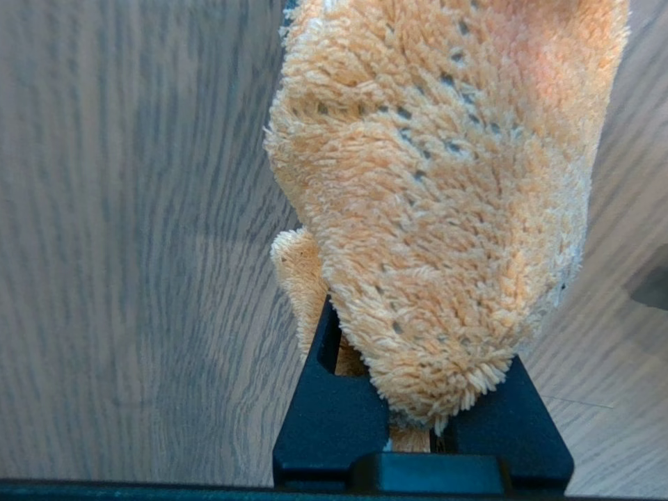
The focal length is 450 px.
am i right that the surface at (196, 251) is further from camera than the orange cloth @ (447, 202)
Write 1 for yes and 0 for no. 1
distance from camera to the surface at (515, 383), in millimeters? Depth: 80 mm.
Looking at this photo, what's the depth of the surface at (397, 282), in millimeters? Looks like 76 mm.
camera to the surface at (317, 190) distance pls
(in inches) Close to 3.1 in.
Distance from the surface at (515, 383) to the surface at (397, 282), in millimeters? Estimated: 30 mm.
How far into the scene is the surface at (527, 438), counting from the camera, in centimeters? It's about 7.1 cm away.
